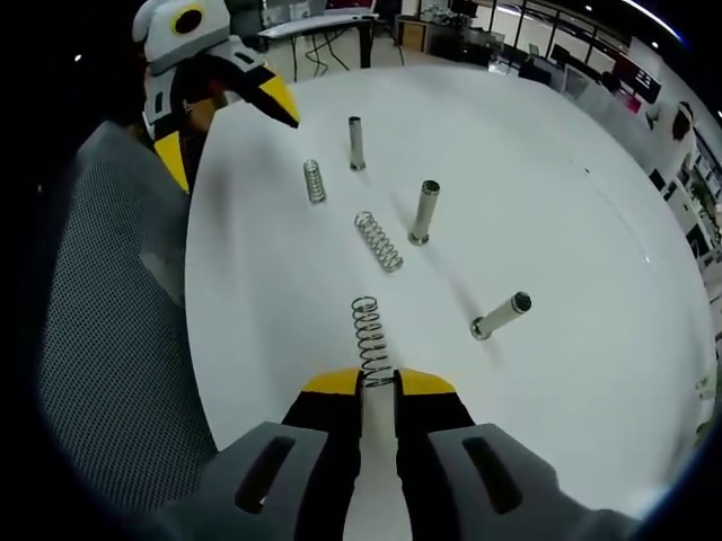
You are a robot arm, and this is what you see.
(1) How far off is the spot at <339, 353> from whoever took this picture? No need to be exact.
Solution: Looks like 154 mm.
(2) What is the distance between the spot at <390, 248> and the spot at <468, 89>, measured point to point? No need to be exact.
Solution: 488 mm
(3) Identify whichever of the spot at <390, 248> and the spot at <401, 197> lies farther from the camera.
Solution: The spot at <401, 197>, it's more distant.
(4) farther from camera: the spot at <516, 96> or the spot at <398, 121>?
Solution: The spot at <516, 96> lies farther out.
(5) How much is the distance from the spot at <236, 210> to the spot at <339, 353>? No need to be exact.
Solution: The distance is about 182 mm.
